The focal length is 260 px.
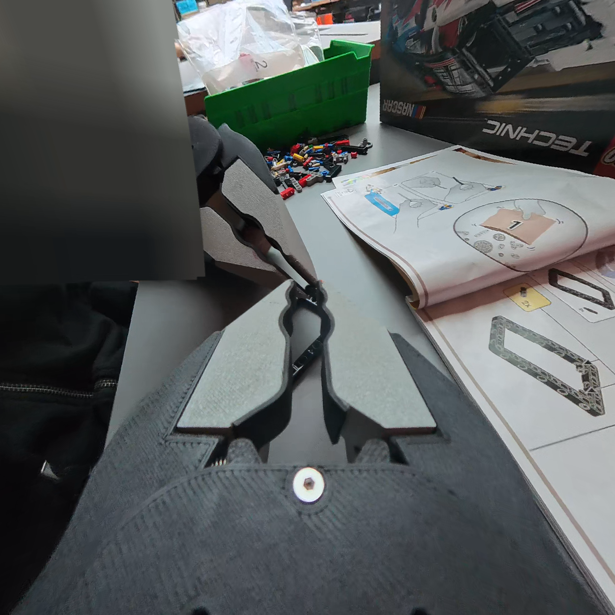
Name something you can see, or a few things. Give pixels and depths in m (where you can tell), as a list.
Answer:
- green bin [292,100]: 0.431 m
- clear bag [246,43]

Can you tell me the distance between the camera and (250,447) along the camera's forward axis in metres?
0.059

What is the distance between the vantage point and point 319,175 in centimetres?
37.3

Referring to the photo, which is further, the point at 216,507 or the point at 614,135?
the point at 614,135

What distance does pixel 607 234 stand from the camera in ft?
0.607

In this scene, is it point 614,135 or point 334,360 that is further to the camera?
point 614,135

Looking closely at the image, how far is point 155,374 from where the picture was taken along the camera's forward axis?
21.5 centimetres

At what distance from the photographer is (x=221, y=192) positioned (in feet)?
0.570

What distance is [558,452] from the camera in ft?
0.429

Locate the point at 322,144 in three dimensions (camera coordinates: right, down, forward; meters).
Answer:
(0.026, -0.288, 0.457)

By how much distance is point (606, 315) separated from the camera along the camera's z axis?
16.9 centimetres

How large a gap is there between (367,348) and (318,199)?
0.301 meters

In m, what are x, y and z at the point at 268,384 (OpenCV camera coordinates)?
(-0.011, 0.022, 0.075)

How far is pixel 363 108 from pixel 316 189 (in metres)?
0.240

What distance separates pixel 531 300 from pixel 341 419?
193 millimetres

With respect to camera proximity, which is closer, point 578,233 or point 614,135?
point 578,233

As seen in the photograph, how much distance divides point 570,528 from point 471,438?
0.114 metres

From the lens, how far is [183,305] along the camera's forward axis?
10.38 inches
